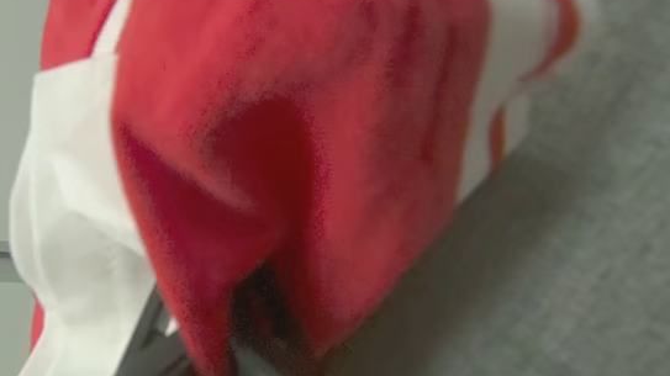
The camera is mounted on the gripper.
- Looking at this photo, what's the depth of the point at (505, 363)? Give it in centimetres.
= 8.8
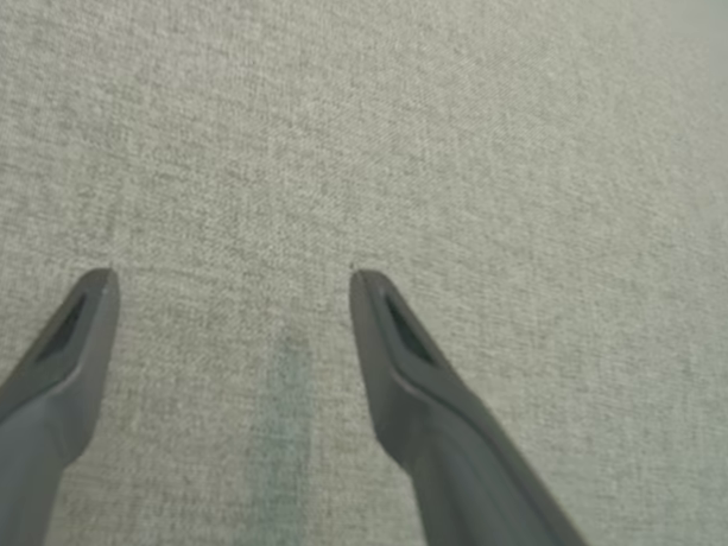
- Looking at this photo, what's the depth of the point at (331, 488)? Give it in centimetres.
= 11.4
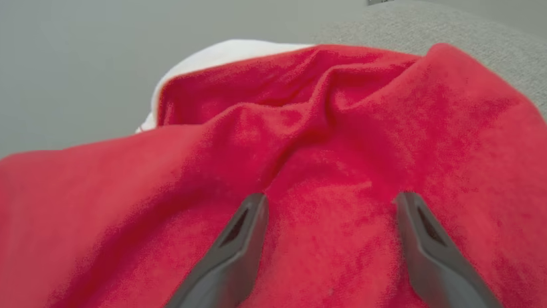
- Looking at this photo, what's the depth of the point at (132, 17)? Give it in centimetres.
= 43.6
